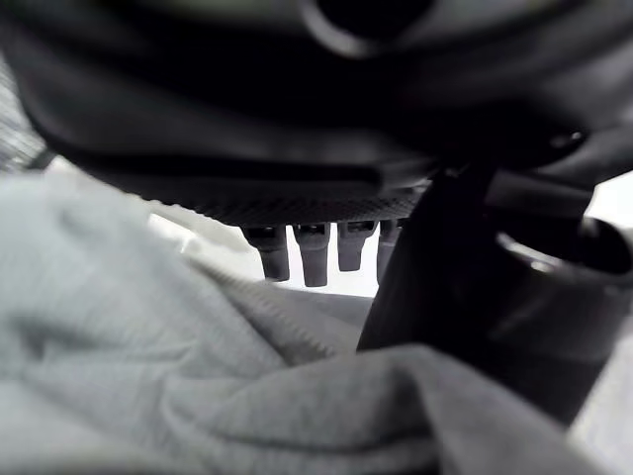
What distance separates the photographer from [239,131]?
54 millimetres

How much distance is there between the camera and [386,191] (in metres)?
0.067

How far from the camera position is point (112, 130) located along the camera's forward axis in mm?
54

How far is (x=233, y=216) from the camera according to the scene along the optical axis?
7.9cm

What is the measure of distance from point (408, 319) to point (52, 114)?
7.7 cm

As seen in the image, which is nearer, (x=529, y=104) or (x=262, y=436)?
(x=529, y=104)

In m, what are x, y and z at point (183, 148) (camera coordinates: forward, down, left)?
(0.058, -0.019, 0.028)

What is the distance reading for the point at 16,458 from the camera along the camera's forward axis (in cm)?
9.6

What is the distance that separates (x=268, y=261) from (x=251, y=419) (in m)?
0.062

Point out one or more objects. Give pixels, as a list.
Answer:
- cloth [199, 395]

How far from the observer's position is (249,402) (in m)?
0.100

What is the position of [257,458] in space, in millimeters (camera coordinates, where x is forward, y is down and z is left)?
(87, 61, 21)

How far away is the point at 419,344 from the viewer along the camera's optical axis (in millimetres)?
65

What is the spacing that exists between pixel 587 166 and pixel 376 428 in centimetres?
7.1

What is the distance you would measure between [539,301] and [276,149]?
5.3 cm

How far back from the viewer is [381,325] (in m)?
0.074
